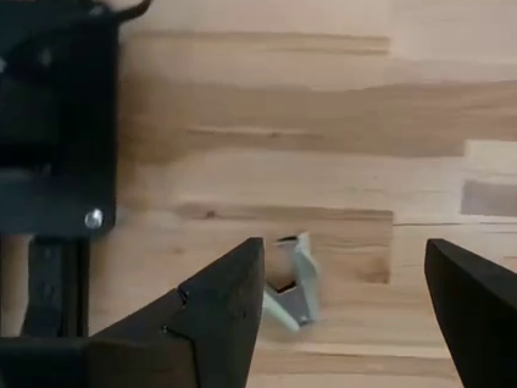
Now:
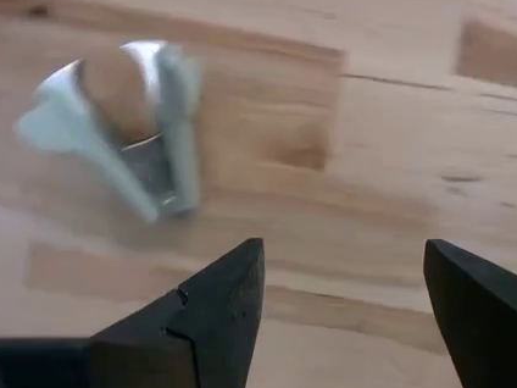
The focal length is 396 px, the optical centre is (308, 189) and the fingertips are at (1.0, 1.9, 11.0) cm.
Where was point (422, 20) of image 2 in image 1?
[437, 185]
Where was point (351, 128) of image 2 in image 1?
[403, 256]
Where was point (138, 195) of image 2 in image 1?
[287, 319]
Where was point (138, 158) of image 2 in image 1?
[286, 298]
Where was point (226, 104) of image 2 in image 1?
[326, 252]
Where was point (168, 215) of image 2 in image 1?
[302, 326]
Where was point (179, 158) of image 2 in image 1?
[308, 293]
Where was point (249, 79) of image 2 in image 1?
[338, 236]
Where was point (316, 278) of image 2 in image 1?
[393, 347]
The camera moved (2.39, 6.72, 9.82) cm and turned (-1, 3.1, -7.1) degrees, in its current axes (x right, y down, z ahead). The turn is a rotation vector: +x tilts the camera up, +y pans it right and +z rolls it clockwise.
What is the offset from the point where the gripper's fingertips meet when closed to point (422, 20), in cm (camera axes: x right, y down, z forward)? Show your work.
In image 1: (437, 185)
Lens distortion: small
With the camera's turn undone = (437, 185) rotated by (1, -3.1, 7.1) degrees = (414, 193)
Parallax in y = 193 - 20 = 173 px
Pixels from centre = 193 - 189 = 4 px
Depth = (focal length · move down - pixels from centre · move ahead) / parallax = (396 · 6.72 - 4 · 9.82) / 173 = (2661.12 - 39.28) / 173 = 2621.84 / 173 = 15.2 cm
Right of the camera = (x - centre x) · depth / focal length = (422 - 308) · 15.2 / 396 = 4.4 cm
Down from the camera = (y - centre y) · depth / focal length = (20 - 189) · 15.2 / 396 = -6.5 cm
Offset = (right, down, depth) - fingertips = (4.4, -6.5, 15.2) - (1.0, 1.9, 11.0) = (3.4, -8.4, 4.2) cm
Between the fingers? no
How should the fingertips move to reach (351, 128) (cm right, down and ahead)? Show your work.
In image 1: (403, 256)
Lens distortion: small
With the camera's turn undone = (403, 256) rotated by (1, -3.1, 7.1) degrees = (372, 258)
Parallax in y = 258 - 128 = 130 px
Pixels from centre = 258 - 189 = 69 px
Depth = (focal length · move down - pixels from centre · move ahead) / parallax = (396 · 6.72 - 69 · 9.82) / 130 = (2661.12 - 677.58) / 130 = 1983.54 / 130 = 15.3 cm
Right of the camera = (x - centre x) · depth / focal length = (351 - 308) · 15.3 / 396 = 1.7 cm
Down from the camera = (y - centre y) · depth / focal length = (128 - 189) · 15.3 / 396 = -2.4 cm
Offset = (right, down, depth) - fingertips = (1.7, -2.4, 15.3) - (1.0, 1.9, 11.0) = (0.7, -4.3, 4.3) cm
Between the fingers? no
